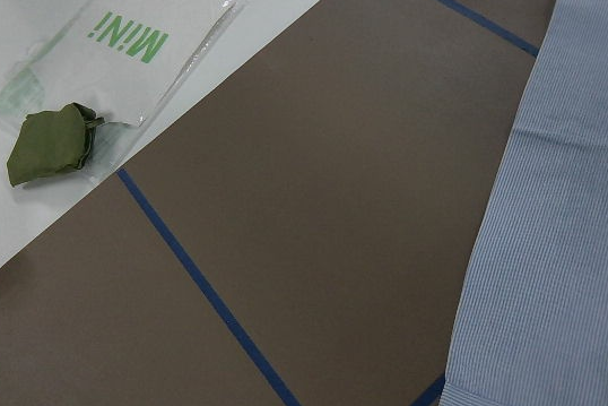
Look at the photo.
Determine the physical width of the green pouch seen at column 54, row 141.

Approx. 12.4 cm.

If you measured from the camera, would the plastic bag seen at column 140, row 35 or the green pouch seen at column 54, row 141 be closer?

The green pouch.

Give an estimate of the distance between the plastic bag seen at column 140, row 35 and the green pouch seen at column 54, row 141.

Approx. 23.0 cm.

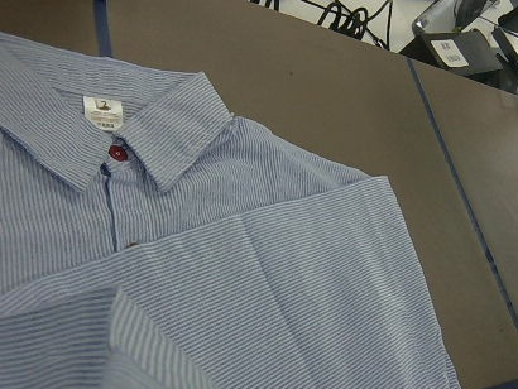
Determine the physical width of the white neck label seen at column 102, row 109.

Approx. 2.5 cm.

